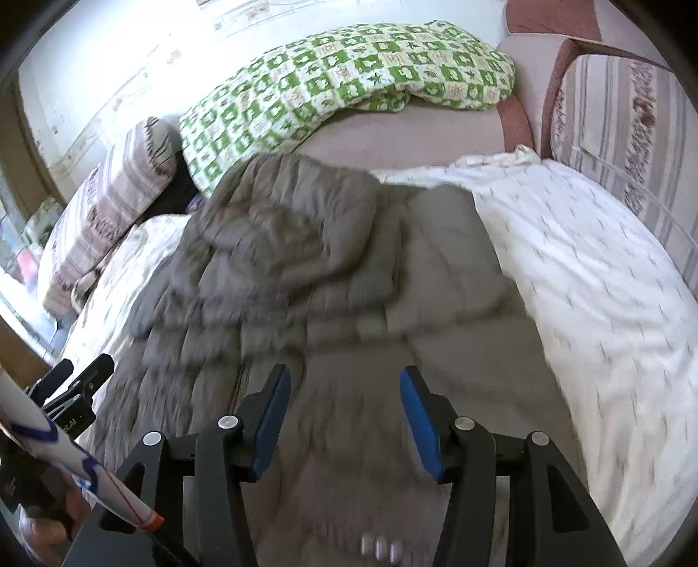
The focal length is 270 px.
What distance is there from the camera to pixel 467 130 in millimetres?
426

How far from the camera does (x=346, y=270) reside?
0.777 feet

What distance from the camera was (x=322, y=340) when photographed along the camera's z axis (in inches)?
9.06

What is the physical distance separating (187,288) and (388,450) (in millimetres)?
260

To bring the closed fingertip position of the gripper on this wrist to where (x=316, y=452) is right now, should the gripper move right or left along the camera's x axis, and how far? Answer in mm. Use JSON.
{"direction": "left", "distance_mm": 22}

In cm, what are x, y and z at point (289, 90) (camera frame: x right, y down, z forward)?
(-9.9, -37.0, 35.5)

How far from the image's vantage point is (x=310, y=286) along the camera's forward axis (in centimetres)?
23.7

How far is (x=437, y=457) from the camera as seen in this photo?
0.064m

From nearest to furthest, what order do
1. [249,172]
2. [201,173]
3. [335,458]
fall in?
[335,458] → [249,172] → [201,173]

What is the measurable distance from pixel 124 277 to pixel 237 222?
50.4 centimetres

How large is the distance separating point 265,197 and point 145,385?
27.7cm

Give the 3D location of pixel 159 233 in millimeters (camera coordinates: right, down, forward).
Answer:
(-493, -181, 571)

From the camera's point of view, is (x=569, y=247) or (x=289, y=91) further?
(x=289, y=91)

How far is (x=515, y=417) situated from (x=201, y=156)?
651 millimetres

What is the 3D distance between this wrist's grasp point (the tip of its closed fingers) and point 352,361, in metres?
0.082

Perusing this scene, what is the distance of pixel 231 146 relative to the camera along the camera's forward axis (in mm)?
435

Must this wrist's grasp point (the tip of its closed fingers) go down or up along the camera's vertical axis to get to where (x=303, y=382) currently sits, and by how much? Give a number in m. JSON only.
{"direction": "down", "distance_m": 0.030}

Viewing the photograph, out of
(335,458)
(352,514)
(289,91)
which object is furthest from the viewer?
(289,91)

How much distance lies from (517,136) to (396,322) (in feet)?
1.776

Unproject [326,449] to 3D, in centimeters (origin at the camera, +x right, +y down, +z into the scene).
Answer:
(-1.3, 10.2, 16.6)

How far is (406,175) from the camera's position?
1.563ft

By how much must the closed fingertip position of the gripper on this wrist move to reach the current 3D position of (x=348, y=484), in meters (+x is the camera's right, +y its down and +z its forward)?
(0.001, 0.081, 0.014)

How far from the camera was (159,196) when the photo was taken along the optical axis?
57.3cm

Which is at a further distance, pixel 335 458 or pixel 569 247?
pixel 569 247

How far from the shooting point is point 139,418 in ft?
0.698

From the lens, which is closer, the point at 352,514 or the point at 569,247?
the point at 352,514

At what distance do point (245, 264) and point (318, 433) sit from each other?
6.63 inches
